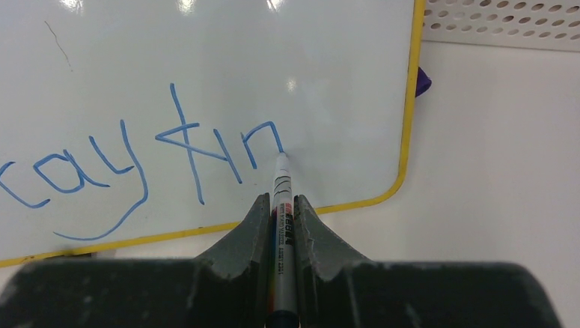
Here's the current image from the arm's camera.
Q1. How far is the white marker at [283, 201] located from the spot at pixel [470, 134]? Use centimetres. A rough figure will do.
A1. Roughly 24 cm in a straight line.

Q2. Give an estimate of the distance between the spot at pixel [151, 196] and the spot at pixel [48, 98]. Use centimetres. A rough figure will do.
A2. It's about 8 cm.

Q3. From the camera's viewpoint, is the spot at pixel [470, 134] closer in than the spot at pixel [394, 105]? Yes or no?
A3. No

